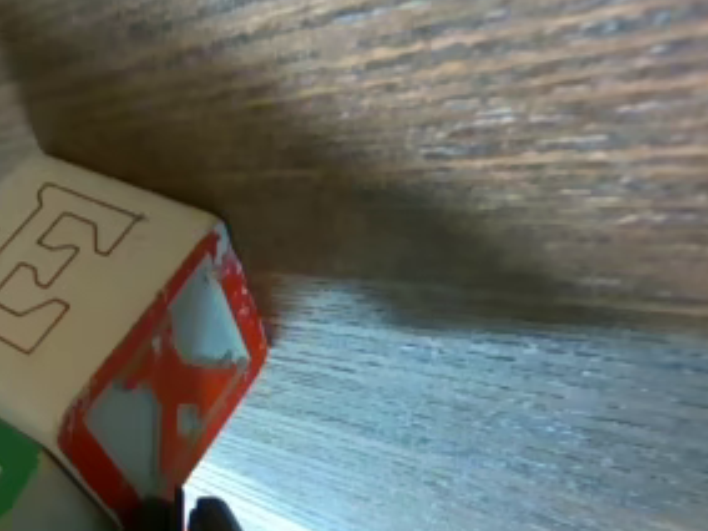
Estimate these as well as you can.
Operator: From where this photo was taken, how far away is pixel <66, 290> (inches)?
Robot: 3.2 in
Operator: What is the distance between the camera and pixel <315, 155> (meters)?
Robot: 0.071 m
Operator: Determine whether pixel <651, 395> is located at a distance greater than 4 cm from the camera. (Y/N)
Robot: Y
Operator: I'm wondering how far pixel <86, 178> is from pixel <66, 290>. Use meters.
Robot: 0.016 m
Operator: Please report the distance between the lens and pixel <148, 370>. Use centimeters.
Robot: 8.3 cm
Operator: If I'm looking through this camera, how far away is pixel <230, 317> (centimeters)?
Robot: 9.4 cm
